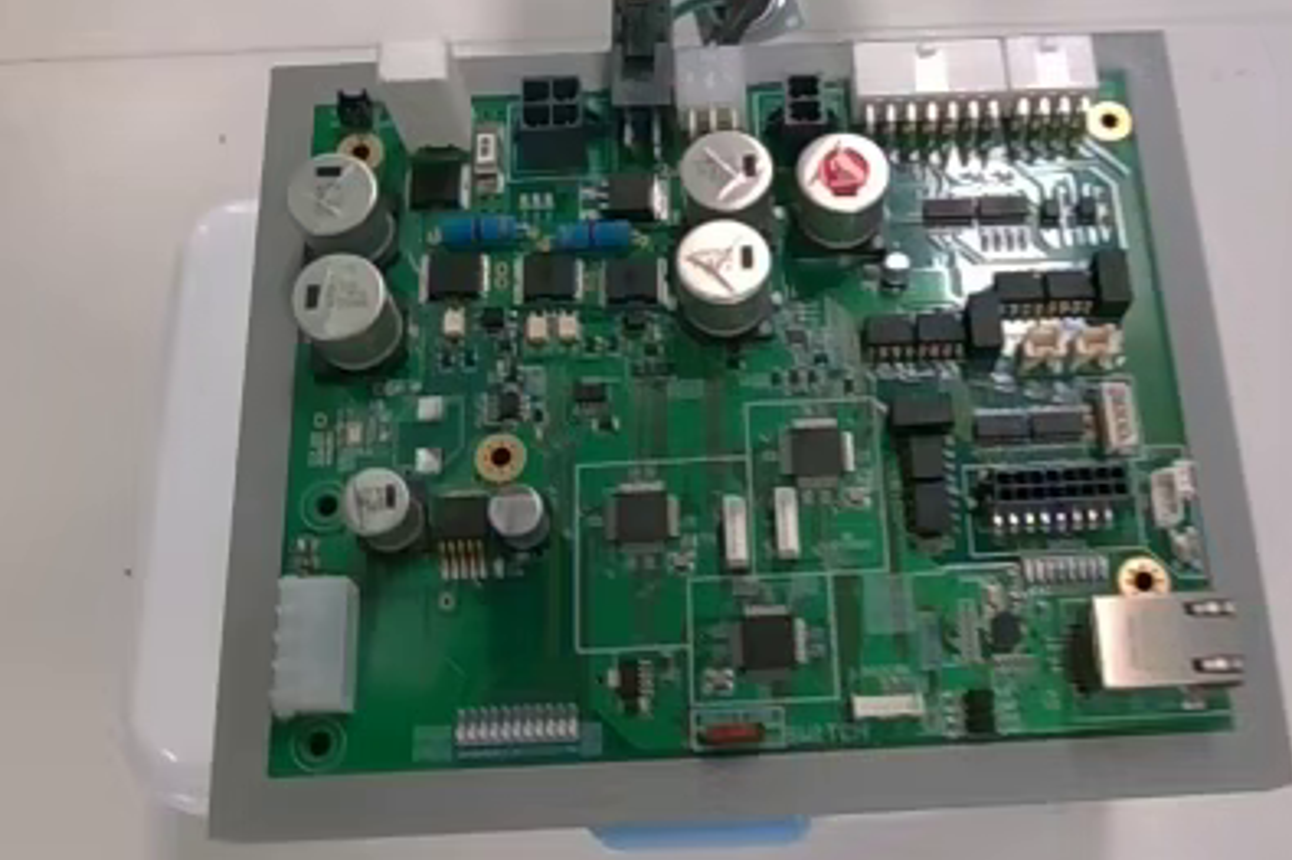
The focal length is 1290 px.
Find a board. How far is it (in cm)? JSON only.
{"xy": [950, 541], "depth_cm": 24.1}
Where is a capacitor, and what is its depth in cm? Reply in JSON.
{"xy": [721, 279], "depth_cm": 24.0}
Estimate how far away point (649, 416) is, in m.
0.249
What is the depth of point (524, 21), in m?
0.445
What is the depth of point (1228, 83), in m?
0.446
